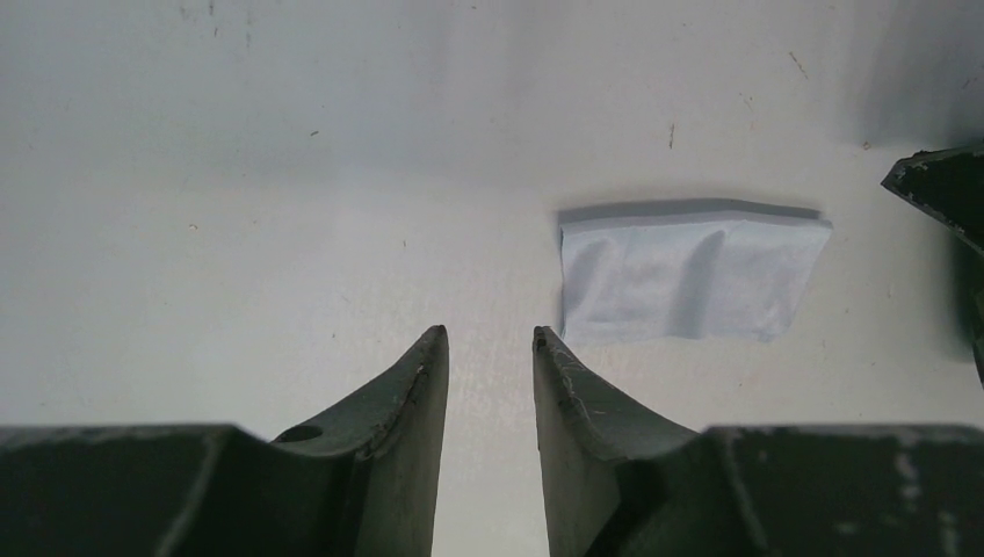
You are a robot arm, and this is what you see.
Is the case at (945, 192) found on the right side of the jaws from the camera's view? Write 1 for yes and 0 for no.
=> 1
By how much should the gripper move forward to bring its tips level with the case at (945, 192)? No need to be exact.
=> I'd say 7 centimetres.
